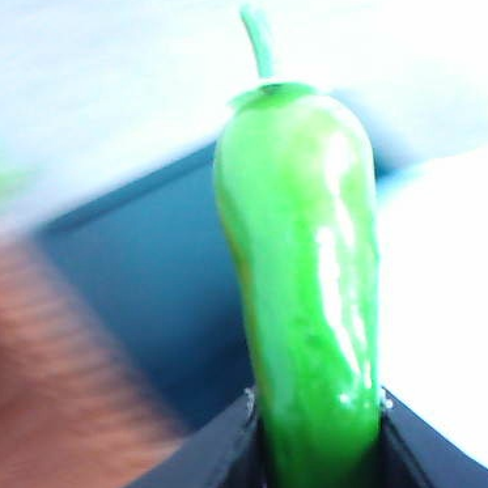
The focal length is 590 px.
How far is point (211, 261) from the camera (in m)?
0.384
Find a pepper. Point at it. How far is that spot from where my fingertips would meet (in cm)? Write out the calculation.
Where the fingertips would meet: at (318, 404), depth ≈ 13.3 cm
Pepper: at (296, 178), depth ≈ 10.8 cm
Forward = object depth − fingertip depth = 10.8 − 13.3 = -2.5 cm
Right of the fingertips ≈ -0.4 cm
Down from the fingertips ≈ -4.6 cm
Total distance = √(forward² + right² + down²) = √((-2.5)² + (-0.4)² + (-4.6)²) = 5.3 cm
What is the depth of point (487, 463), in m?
0.100
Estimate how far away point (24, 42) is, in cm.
43.4
